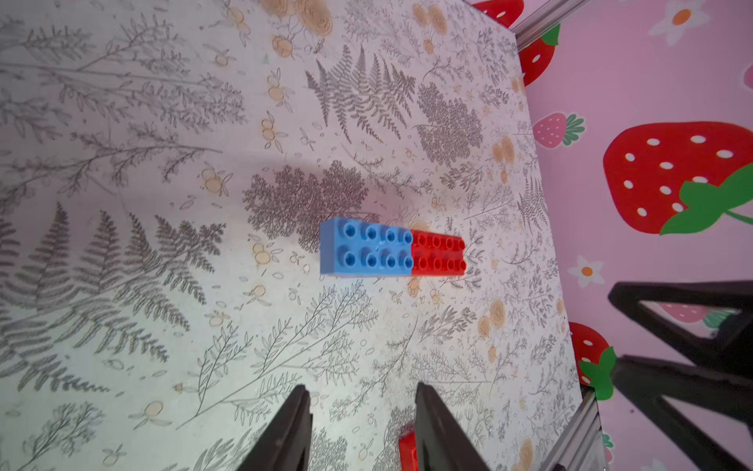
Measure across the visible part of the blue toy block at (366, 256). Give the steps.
Real size: about 3.2 cm
Edge pixels: (366, 222), (366, 276)
Apparent size = 276 - 222 = 54 px
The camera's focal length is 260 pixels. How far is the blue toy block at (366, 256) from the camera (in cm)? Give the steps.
Depth = focal length * real size / apparent size = 260 * 3.2 / 54 = 15.4 cm
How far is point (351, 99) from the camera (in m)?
0.277
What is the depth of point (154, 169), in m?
0.175
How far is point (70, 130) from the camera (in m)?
0.155
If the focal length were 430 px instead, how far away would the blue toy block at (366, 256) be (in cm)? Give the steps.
Depth = focal length * real size / apparent size = 430 * 3.2 / 54 = 25.5 cm
